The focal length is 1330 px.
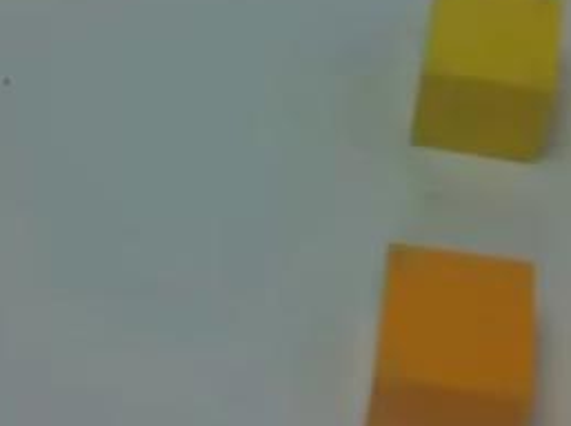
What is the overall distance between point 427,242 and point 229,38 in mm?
105

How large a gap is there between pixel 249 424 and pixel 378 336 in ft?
0.160

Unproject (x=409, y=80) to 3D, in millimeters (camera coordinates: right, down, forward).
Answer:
(42, -45, 455)

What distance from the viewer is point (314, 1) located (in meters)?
0.476

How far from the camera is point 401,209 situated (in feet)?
1.395

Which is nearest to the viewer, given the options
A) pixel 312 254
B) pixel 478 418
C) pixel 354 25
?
pixel 478 418

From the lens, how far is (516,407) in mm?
357

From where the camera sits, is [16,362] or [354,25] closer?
[16,362]

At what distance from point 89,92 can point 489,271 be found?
15.6cm

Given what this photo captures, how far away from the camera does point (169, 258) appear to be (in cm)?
41.3

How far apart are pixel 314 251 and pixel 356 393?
0.049 meters

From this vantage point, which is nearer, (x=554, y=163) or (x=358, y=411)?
(x=358, y=411)

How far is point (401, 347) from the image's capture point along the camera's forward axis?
0.358 meters

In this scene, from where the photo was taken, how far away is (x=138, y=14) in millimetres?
470

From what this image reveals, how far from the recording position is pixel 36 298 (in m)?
0.404

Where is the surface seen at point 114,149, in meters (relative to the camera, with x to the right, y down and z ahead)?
(-0.056, -0.021, 0.437)

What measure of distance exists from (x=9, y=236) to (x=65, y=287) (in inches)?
1.05

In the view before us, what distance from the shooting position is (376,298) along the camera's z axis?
16.01 inches

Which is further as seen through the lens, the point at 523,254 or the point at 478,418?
the point at 523,254

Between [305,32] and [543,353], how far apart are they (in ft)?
0.464

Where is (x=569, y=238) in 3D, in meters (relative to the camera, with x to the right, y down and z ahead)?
(0.087, 0.007, 0.420)

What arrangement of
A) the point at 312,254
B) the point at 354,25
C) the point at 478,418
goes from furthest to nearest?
the point at 354,25
the point at 312,254
the point at 478,418

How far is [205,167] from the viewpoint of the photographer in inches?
17.06
